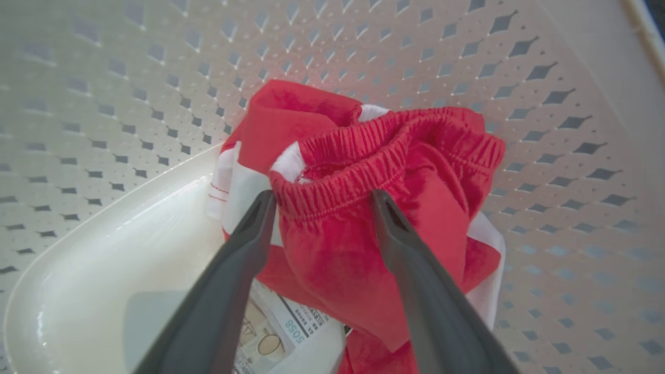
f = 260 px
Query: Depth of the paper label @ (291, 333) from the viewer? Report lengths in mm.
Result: approximately 153mm
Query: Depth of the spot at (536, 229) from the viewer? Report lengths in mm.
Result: approximately 128mm
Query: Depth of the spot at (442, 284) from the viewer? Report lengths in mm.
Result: approximately 63mm
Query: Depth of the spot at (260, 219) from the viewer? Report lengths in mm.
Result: approximately 88mm
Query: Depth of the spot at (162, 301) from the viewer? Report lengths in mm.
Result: approximately 141mm
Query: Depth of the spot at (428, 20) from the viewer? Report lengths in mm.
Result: approximately 102mm
